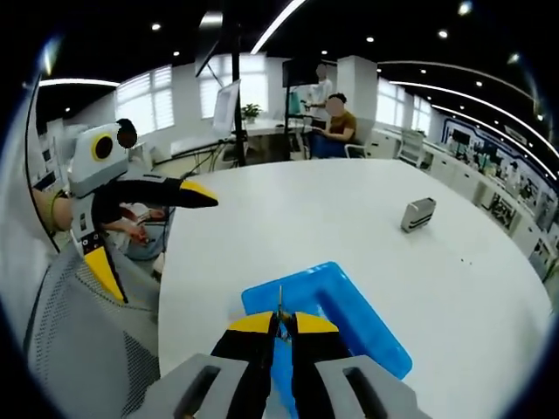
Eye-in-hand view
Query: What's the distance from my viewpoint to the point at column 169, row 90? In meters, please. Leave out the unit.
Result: 2.605
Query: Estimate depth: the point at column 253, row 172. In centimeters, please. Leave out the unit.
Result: 62.4
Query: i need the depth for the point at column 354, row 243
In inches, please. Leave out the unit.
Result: 12.8
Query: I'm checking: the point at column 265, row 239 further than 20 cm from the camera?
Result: Yep.
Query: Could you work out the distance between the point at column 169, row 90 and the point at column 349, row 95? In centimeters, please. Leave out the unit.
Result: 370.4
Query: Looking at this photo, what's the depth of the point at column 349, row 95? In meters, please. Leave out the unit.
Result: 2.772
